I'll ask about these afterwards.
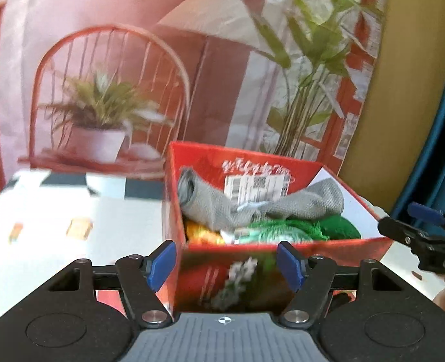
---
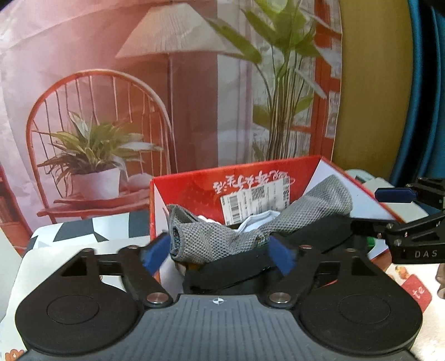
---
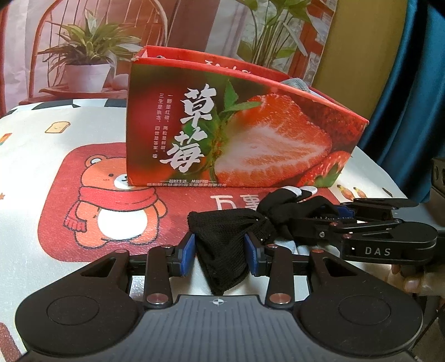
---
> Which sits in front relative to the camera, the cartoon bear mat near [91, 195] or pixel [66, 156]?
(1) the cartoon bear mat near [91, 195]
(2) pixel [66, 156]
1
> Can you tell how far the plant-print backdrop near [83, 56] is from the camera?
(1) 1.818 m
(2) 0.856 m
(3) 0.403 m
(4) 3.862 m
3
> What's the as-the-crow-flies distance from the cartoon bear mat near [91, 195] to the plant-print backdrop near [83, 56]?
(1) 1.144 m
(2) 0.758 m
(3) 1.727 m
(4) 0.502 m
4
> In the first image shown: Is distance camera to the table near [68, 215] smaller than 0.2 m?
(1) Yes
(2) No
2
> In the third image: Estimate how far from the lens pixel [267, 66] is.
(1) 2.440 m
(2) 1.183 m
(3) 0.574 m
3
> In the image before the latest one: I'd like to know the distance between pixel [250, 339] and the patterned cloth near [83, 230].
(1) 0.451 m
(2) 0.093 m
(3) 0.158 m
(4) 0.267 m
1
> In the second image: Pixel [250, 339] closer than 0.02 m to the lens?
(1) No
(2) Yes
1
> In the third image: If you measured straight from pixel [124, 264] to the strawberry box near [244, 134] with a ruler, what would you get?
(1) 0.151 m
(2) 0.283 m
1
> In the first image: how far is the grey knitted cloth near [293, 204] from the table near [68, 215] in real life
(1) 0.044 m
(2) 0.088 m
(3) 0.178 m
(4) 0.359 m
4
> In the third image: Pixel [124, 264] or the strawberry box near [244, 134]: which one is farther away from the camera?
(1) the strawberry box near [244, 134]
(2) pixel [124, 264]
1
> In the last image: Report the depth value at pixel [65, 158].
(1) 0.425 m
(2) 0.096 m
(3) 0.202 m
3
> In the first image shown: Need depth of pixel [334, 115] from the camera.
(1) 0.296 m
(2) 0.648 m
2
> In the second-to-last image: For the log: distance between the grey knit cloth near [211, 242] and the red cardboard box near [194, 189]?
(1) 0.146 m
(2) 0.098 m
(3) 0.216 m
2
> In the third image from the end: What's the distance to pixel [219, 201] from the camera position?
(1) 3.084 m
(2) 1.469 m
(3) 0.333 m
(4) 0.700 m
3
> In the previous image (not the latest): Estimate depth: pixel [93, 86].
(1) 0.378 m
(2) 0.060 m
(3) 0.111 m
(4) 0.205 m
1
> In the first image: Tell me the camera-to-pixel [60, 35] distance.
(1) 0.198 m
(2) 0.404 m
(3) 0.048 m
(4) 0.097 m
2
